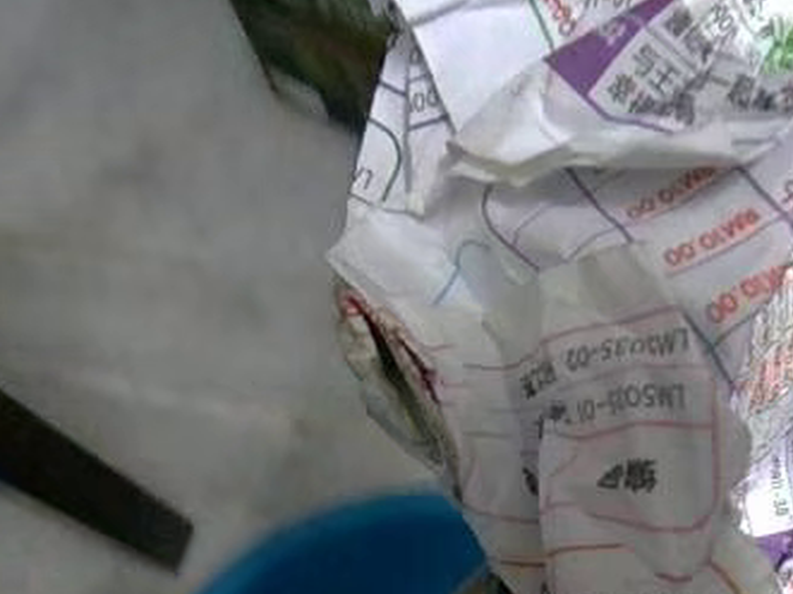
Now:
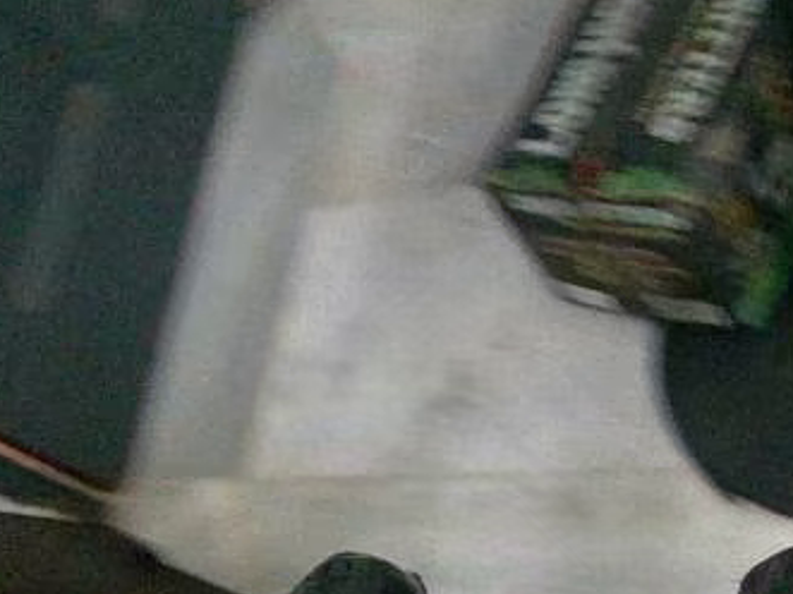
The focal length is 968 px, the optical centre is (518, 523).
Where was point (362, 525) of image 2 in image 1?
[12, 287]
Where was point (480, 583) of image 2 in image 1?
[137, 368]
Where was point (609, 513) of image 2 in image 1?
[284, 320]
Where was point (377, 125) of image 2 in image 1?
out of view
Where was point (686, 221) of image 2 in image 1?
hidden
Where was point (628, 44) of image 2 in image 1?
out of view
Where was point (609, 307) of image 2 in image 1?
[317, 110]
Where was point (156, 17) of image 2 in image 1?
out of view
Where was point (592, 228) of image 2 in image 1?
[313, 12]
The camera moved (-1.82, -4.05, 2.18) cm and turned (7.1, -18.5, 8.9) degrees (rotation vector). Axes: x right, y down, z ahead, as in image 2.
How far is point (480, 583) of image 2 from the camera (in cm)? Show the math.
Same point in image 1: (137, 368)
Lens distortion: small
Without the rotation = (137, 368) rotated by (-7.1, 18.5, -8.9) degrees = (460, 529)
Shift in y = 529 − 583 = -54 px
Pixels from centre = 529 − 523 = 6 px
Depth = (focal length × move down − pixels from centre × move ahead) ÷ shift = (968 × (-4.05) − 6 × 2.18) ÷ (-54) = (-3920.4 − 13.08) ÷ (-54) = -3933.48 ÷ (-54) = 72.8 cm
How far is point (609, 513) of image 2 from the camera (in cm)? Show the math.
Same point in image 1: (284, 320)
Lens distortion: small
Without the rotation = (284, 320) rotated by (-7.1, 18.5, -8.9) degrees = (583, 460)
Shift in y = 460 − 513 = -53 px
Pixels from centre = 460 − 523 = -63 px
Depth = (focal length × move down − pixels from centre × move ahead) ÷ shift = (968 × (-4.05) − (-63) × 2.18) ÷ (-53) = (-3920.4 − (-137.34)) ÷ (-53) = -3783.06 ÷ (-53) = 71.4 cm
